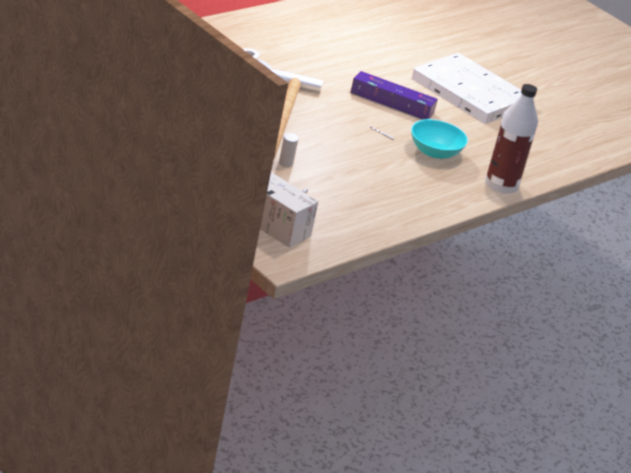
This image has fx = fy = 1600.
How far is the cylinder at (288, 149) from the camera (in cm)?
310.6
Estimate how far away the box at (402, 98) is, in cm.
336.7
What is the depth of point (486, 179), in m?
3.15
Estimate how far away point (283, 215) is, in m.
2.82
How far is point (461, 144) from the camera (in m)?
3.21
